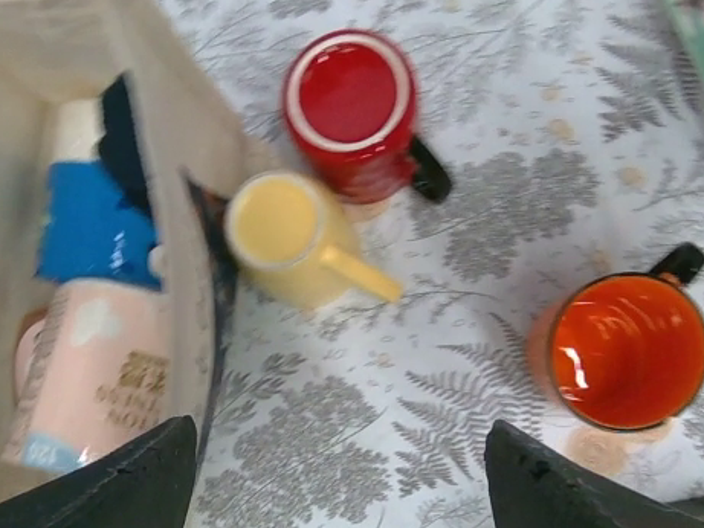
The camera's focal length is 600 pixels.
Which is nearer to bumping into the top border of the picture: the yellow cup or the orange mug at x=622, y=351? the yellow cup
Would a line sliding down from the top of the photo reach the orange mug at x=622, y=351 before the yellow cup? no
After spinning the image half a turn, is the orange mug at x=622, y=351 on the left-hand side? yes
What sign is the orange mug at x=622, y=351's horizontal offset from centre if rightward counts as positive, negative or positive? positive
